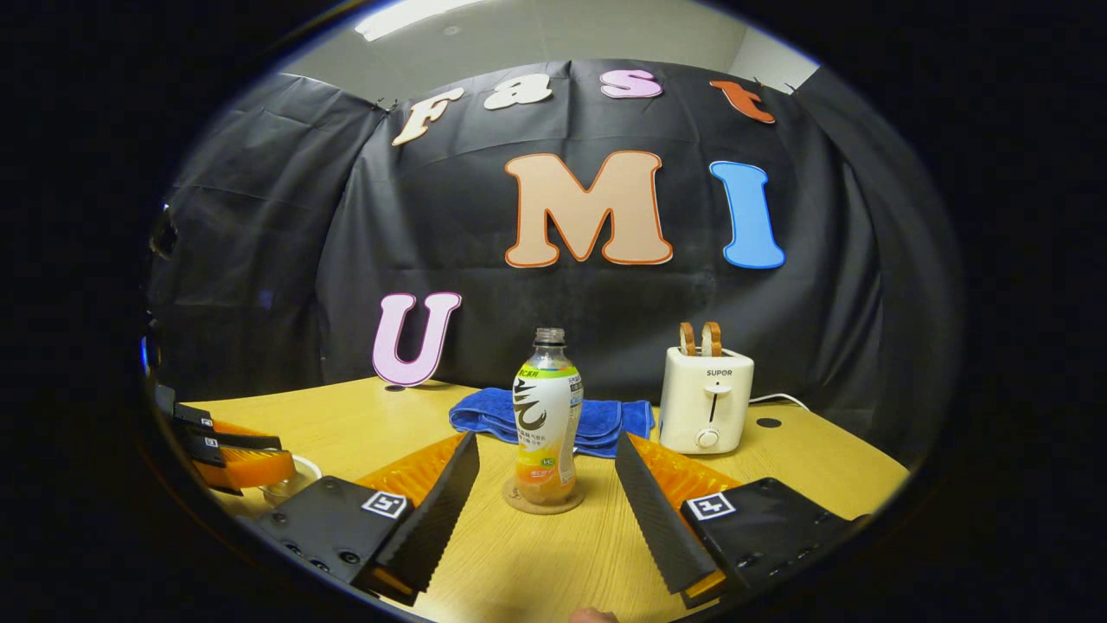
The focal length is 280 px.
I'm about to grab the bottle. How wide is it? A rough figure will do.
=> 5 cm
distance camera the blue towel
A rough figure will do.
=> 42 cm
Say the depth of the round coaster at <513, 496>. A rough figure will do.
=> 24 cm
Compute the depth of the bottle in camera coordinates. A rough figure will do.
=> 20 cm
